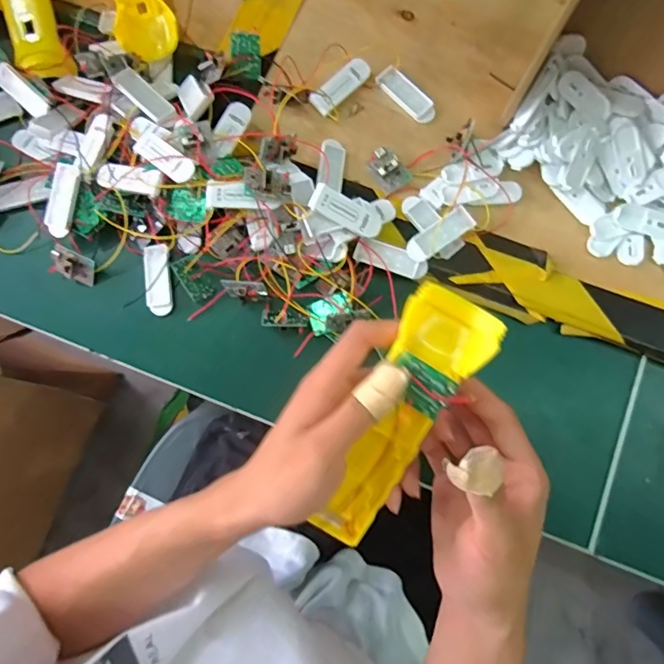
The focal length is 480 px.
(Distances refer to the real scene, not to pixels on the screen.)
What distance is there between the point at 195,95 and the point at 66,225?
5.79 inches

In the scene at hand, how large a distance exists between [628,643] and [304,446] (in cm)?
115.5

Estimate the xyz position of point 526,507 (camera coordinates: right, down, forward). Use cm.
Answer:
(11.2, 10.0, 28.5)

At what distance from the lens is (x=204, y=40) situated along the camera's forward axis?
41.3cm

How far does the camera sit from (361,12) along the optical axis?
1.357ft

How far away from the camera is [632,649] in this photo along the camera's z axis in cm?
104.9

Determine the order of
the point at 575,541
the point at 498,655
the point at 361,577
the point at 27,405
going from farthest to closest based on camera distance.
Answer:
the point at 27,405
the point at 361,577
the point at 575,541
the point at 498,655

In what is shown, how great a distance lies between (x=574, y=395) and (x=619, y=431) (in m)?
0.04

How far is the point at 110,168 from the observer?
37.3 centimetres

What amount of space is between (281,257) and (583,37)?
28.1cm

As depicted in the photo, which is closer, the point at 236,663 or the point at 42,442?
the point at 236,663

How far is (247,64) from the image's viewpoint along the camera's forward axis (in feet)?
1.30

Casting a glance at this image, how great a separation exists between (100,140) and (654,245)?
45.4cm

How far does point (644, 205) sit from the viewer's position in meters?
0.39

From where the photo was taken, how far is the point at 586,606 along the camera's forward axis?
1.06 m

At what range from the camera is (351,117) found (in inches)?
15.85

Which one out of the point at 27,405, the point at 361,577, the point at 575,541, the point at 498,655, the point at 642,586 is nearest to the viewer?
the point at 498,655

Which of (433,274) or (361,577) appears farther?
(361,577)

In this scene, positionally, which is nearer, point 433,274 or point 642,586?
point 433,274

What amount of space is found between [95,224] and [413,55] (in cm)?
30.6

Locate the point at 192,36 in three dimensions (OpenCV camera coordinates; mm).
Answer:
(-124, -262, 409)

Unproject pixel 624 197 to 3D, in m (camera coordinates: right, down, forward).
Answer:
(0.233, -0.109, 0.386)

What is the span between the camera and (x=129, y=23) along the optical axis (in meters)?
0.40
